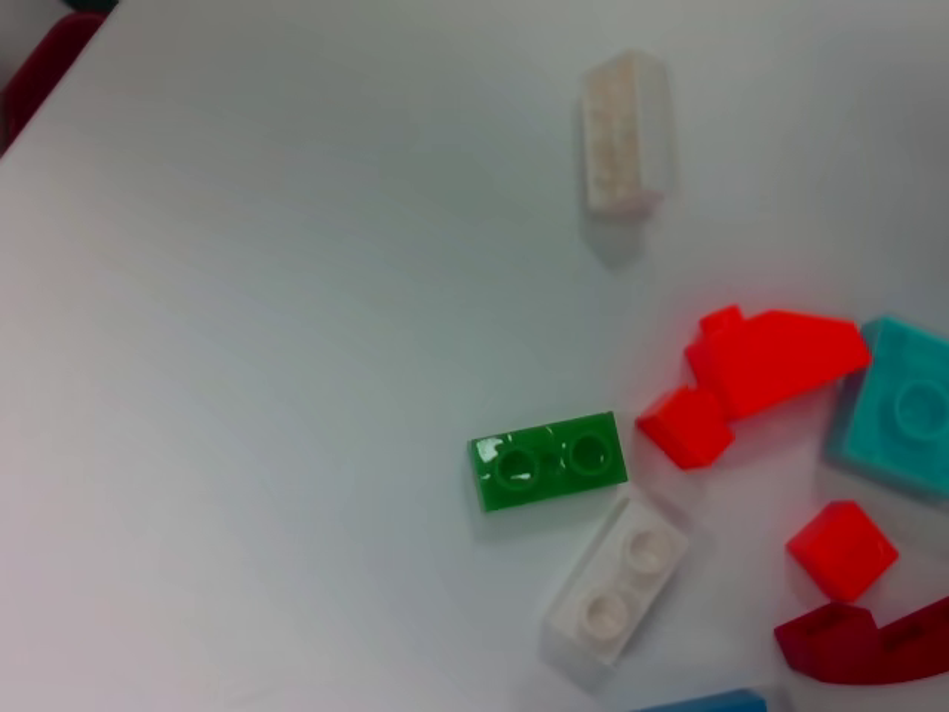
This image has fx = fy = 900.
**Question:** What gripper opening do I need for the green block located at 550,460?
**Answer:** about 1.5 cm

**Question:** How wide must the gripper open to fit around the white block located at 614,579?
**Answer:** about 1.6 cm

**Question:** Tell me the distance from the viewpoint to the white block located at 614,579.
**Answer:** about 18.5 cm

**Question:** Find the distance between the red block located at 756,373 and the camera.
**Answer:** about 19.0 cm

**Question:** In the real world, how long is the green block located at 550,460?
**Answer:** about 3.1 cm

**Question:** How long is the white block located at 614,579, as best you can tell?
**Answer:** about 3.2 cm

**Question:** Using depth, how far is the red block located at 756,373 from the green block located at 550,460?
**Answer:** about 4.7 cm

